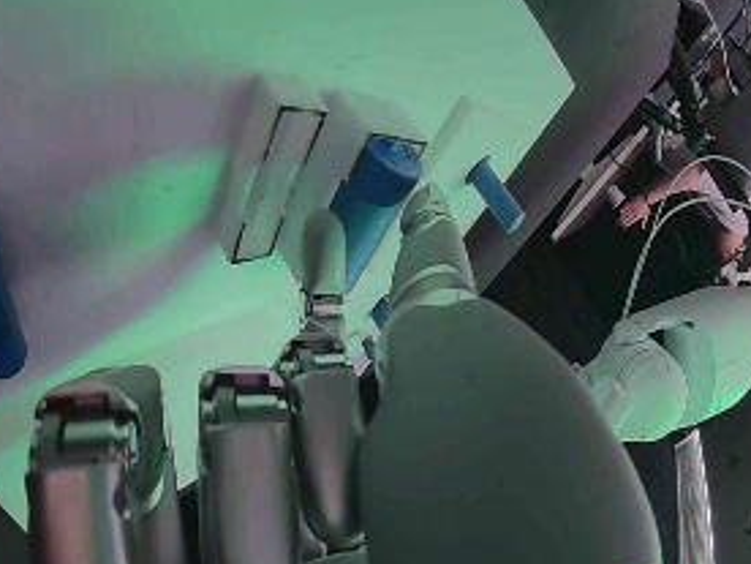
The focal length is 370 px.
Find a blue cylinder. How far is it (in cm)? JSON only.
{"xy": [374, 202], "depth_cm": 12.9}
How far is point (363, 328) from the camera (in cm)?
32.0
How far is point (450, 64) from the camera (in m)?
0.143
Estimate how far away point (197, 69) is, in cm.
7.8
